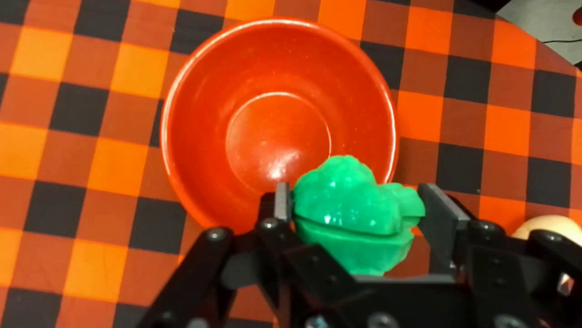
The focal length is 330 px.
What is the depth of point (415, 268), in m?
0.275
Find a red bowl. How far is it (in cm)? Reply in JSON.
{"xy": [278, 101], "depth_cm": 28.3}
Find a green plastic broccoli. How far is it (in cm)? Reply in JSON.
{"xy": [358, 215], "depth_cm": 13.1}
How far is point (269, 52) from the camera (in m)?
0.252
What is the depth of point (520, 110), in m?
0.299
